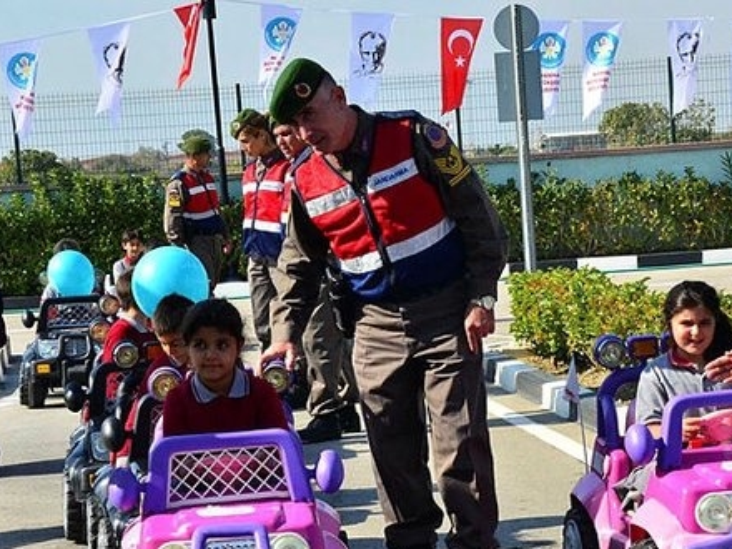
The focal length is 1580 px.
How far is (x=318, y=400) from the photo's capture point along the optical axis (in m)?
9.30

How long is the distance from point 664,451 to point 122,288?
4.32 metres

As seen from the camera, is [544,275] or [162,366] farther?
[544,275]

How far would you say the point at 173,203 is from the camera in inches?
514

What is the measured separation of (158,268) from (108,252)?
14.3 metres

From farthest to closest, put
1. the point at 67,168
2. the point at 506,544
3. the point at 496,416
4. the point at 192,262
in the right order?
1. the point at 67,168
2. the point at 496,416
3. the point at 192,262
4. the point at 506,544

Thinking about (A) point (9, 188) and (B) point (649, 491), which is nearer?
(B) point (649, 491)

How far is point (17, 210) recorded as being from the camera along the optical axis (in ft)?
72.3

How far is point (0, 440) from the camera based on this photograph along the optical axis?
10.4 meters

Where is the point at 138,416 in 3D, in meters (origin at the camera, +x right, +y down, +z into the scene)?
(-0.87, 0.55, 6.11)

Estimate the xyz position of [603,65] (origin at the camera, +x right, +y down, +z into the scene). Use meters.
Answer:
(3.35, -2.95, 22.29)

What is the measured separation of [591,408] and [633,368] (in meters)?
3.53

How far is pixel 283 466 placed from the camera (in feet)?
15.9

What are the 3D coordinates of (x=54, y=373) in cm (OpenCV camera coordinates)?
(-230, 73, 1170)

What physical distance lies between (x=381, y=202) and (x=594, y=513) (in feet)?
4.25

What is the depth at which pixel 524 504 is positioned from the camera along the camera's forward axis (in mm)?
7322

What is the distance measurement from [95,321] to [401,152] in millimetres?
5808

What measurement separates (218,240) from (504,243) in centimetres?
806

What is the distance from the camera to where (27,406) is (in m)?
12.0

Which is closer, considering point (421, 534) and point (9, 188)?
point (421, 534)

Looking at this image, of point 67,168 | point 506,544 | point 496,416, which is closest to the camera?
point 506,544

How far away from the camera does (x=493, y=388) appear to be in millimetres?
11413

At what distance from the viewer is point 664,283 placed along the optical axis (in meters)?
18.7
